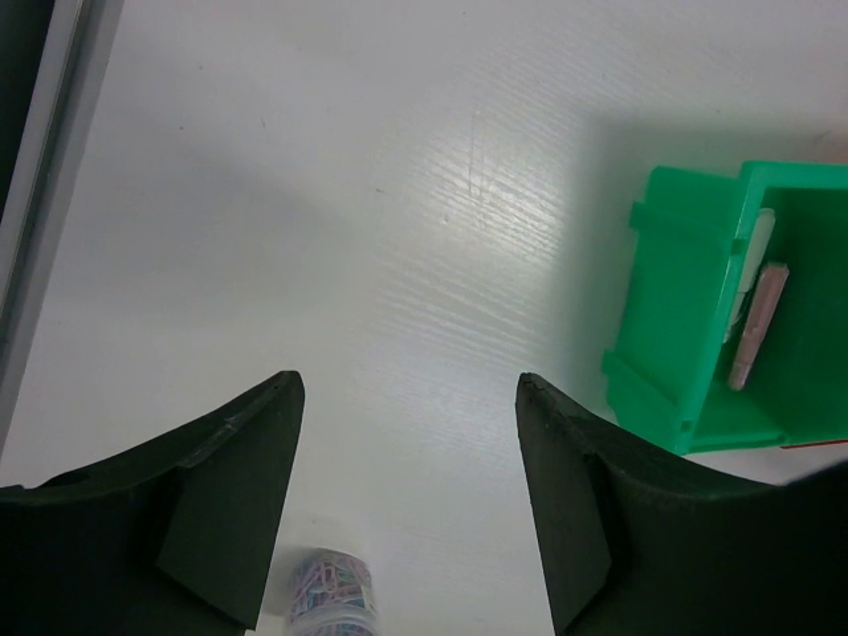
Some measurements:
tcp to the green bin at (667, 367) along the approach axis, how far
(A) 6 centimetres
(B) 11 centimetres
A
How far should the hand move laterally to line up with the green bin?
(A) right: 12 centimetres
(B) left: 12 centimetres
A
